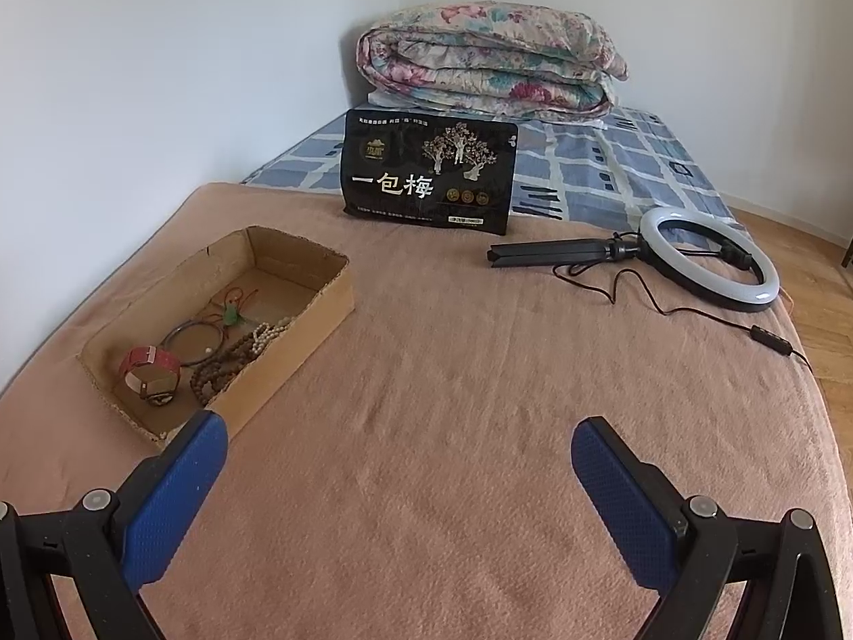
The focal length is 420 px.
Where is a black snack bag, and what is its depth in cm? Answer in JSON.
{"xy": [420, 168], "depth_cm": 54.3}
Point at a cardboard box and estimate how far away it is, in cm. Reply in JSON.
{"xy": [304, 281], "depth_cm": 47.5}
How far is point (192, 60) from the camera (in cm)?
57.6
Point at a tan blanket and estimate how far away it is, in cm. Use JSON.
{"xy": [398, 532], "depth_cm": 26.2}
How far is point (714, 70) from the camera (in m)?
1.05
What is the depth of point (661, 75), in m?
1.16
